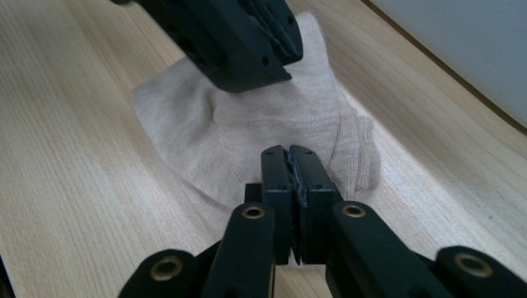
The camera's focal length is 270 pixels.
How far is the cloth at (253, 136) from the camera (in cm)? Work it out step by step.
True size ≈ 7.8 cm
Opposite edges: (171, 167), (345, 102)
Apparent size = sqrt((345 - 171)^2 + (167 - 102)^2) = 186 px
Distance from the camera = focal length * true size / apparent size = 270 * 7.8 / 186 = 11.3 cm
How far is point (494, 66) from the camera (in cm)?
11.1
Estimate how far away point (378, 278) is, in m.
0.044
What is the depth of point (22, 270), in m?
0.118
